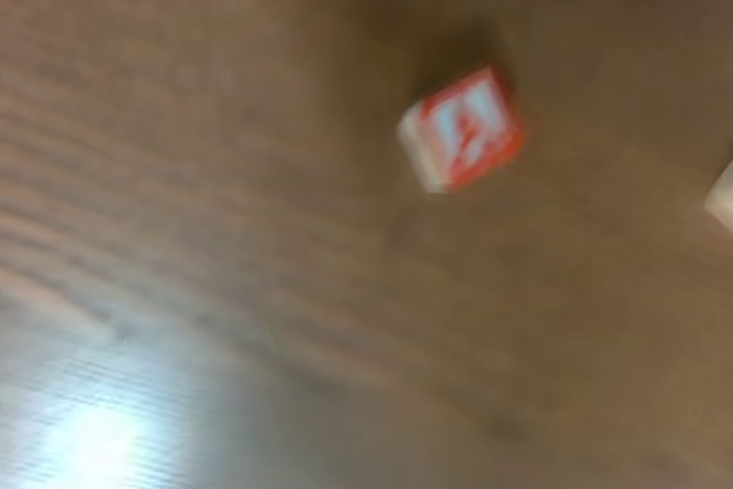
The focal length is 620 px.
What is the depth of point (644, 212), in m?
0.264
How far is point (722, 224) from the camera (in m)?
0.269
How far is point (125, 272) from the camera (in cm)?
23.9
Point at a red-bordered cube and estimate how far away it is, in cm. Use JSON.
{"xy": [459, 132], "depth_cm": 21.7}
